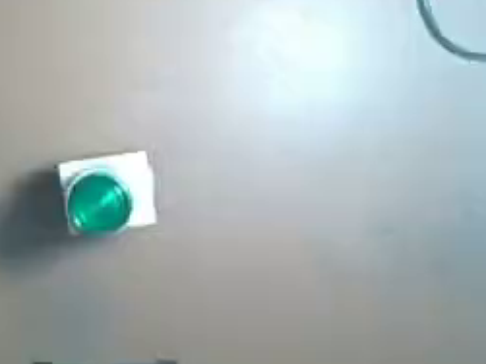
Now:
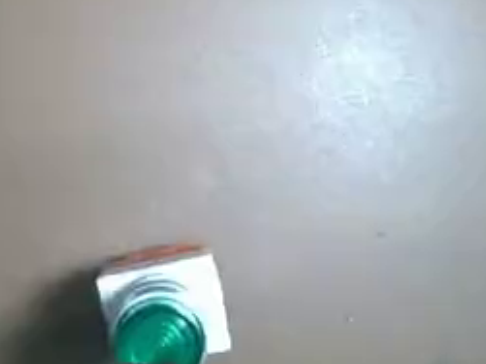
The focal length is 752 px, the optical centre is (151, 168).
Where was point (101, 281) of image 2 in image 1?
[61, 167]
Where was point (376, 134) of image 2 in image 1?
[282, 78]
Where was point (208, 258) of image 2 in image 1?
[143, 155]
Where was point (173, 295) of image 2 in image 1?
[112, 172]
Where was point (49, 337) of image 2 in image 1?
[20, 221]
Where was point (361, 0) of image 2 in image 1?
out of view
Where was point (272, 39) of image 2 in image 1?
out of view
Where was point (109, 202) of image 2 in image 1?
[74, 117]
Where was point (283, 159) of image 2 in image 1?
[210, 93]
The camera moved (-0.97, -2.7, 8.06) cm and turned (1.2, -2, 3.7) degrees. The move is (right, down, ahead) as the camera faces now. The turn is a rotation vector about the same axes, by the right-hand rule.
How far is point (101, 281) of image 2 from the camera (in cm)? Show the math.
In image 1: (61, 167)
Lens distortion: small
Corrected for the turn = (61, 167) rotated by (-1.2, 2, -3.7) degrees = (88, 188)
Shift in y = 188 − 281 = -93 px
Pixels from centre = 188 − 168 = 20 px
Depth = (focal length × move down − pixels from centre × move ahead) / shift = (752 × (-2.7) − 20 × 8.06) / (-93) = (-2030.4 − 161.2) / (-93) = -2191.6 / (-93) = 23.6 cm
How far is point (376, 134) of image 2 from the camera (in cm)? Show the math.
In image 1: (282, 78)
Lens distortion: small
Corrected for the turn = (282, 78) rotated by (-1.2, 2, -3.7) degrees = (303, 84)
Shift in x = 303 − 376 = -73 px
Pixels from centre = 303 − 151 = 152 px
Depth = (focal length × move right − pixels from centre × move ahead) / shift = (752 × (-0.97) − 152 × 8.06) / (-73) = (-729.44 − 1225.12) / (-73) = -1954.56 / (-73) = 26.8 cm
